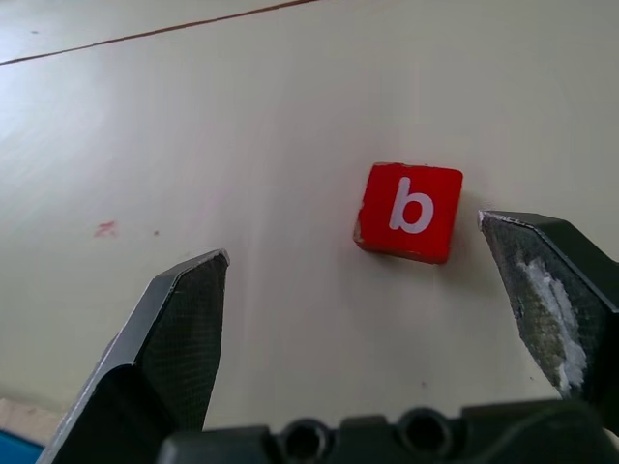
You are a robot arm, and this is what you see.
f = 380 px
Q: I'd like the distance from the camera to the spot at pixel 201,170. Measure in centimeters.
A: 15.9
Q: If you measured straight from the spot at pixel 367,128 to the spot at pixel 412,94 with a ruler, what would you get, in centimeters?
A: 2.3
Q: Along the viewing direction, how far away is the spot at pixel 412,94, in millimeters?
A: 149
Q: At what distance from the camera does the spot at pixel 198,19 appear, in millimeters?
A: 203
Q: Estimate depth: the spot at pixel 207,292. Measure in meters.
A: 0.089
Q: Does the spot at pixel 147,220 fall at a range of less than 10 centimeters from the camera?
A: No
